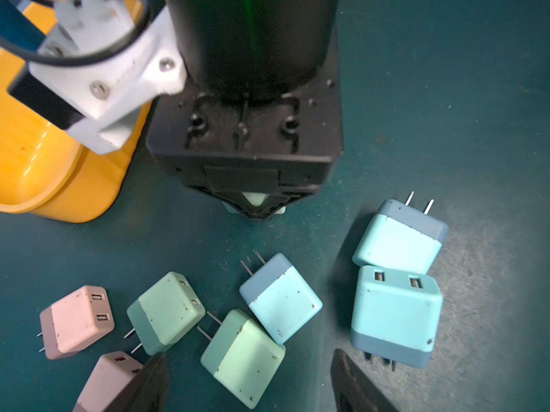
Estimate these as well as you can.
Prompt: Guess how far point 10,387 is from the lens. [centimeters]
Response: about 16.9 centimetres

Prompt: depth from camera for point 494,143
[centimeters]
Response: about 19.5 centimetres

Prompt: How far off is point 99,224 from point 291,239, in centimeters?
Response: about 18.7 centimetres

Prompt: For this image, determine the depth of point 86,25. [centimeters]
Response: about 8.0 centimetres

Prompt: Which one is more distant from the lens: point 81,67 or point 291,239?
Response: point 291,239

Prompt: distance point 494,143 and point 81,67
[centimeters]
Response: about 26.0 centimetres

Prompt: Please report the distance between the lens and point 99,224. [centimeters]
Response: about 20.9 centimetres

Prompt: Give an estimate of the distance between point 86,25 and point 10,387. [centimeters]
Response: about 28.2 centimetres

